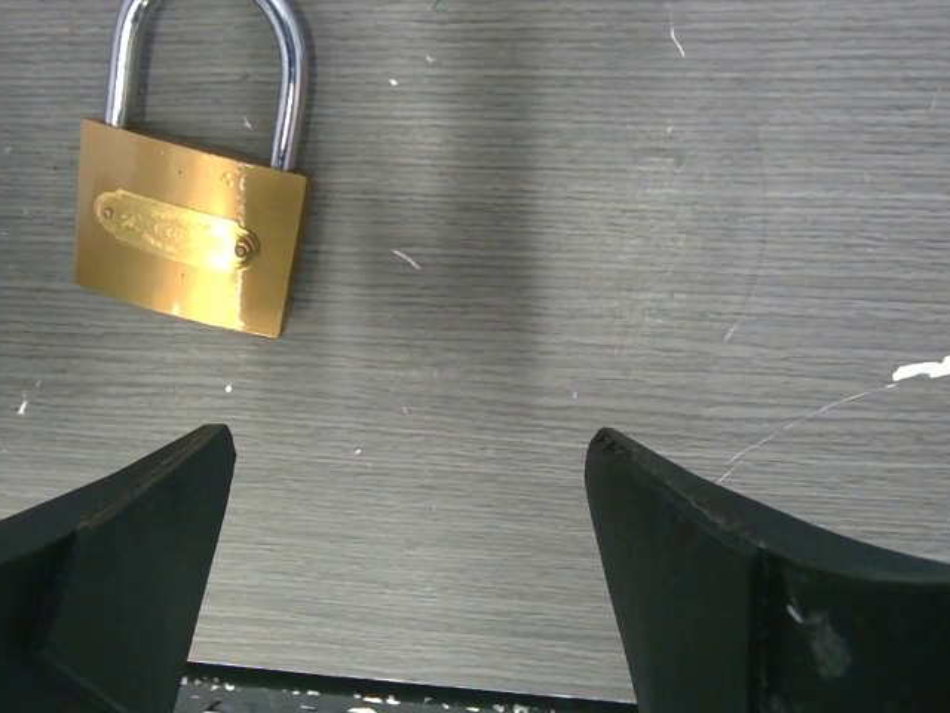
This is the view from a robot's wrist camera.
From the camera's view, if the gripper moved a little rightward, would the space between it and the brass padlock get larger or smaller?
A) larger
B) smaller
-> A
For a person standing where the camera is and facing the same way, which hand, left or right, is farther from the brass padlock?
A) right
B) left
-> A
